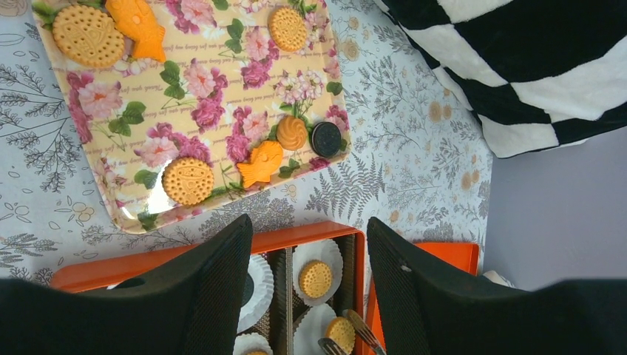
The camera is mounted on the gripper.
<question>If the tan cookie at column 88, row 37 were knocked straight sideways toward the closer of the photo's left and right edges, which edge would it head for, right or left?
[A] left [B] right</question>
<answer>A</answer>
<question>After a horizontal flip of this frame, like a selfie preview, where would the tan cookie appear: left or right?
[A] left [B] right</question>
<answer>B</answer>
